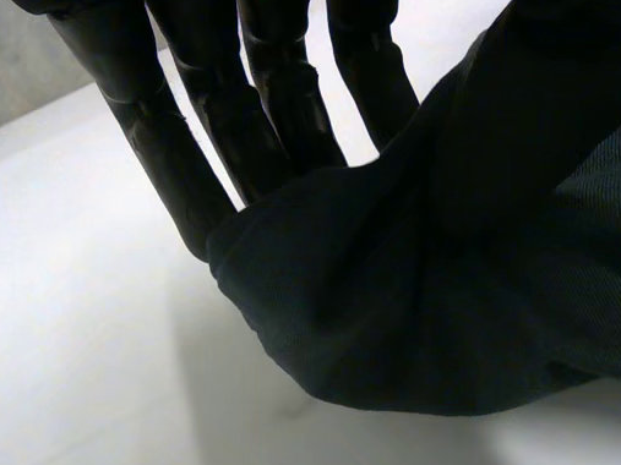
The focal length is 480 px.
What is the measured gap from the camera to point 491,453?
0.12 meters

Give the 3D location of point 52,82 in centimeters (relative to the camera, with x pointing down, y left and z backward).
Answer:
(-17.9, 30.8, -59.9)

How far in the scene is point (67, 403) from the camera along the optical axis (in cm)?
18.9

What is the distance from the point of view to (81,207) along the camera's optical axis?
1.034ft

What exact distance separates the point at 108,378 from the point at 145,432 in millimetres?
36

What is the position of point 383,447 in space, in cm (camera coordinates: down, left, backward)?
(6.0, -2.0, -12.9)

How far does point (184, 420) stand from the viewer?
0.16 m

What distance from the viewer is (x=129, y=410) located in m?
0.17

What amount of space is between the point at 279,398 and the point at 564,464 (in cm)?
8.4

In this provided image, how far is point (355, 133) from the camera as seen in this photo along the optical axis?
269 mm

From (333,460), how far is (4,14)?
620mm

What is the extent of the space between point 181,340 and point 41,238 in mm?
164

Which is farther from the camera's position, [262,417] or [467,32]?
[467,32]

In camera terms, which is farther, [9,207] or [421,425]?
[9,207]

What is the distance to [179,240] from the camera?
0.25m

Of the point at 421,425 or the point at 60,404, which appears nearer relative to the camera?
the point at 421,425

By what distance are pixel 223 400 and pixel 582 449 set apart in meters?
0.11

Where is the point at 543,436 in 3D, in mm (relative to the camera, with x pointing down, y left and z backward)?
(52, -60, -117)

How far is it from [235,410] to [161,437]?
0.090 feet

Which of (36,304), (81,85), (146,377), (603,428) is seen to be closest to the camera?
(603,428)

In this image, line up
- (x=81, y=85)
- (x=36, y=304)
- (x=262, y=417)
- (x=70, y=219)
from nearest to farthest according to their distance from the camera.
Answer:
(x=262, y=417), (x=36, y=304), (x=70, y=219), (x=81, y=85)

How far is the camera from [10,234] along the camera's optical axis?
323mm

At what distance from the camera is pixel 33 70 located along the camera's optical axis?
58.7 cm
